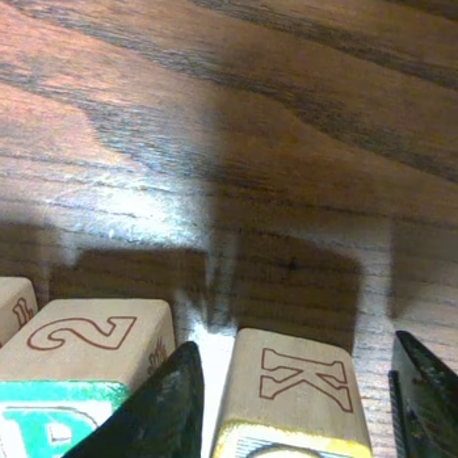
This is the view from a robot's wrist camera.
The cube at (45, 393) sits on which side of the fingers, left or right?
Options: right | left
left
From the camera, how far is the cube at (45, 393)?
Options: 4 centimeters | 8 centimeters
8 centimeters
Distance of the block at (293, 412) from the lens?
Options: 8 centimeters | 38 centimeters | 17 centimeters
8 centimeters
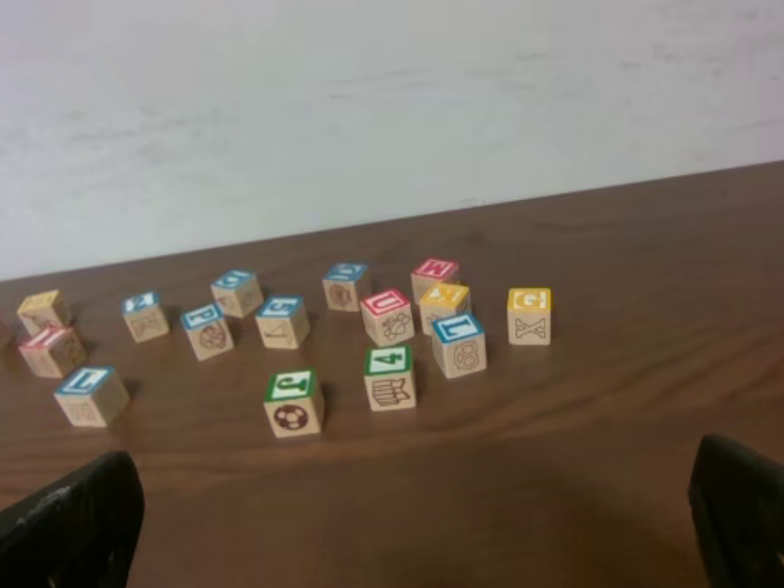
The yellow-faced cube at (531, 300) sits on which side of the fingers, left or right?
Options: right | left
right
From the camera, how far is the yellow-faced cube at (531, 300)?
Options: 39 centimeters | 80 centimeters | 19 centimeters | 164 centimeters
39 centimeters
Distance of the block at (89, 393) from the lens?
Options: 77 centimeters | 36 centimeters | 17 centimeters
36 centimeters
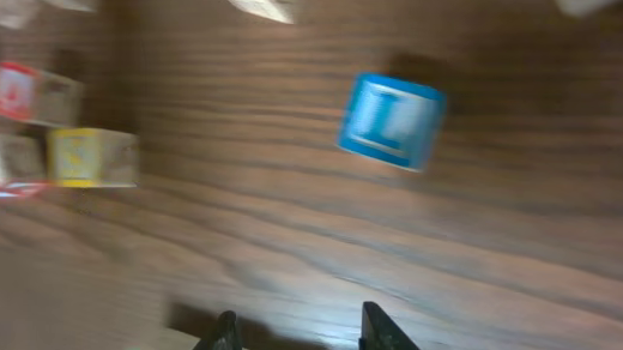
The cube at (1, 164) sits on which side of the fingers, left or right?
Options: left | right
left
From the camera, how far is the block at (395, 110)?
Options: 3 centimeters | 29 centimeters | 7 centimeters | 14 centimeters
14 centimeters
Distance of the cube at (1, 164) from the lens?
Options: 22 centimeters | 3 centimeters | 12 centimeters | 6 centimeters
22 centimeters
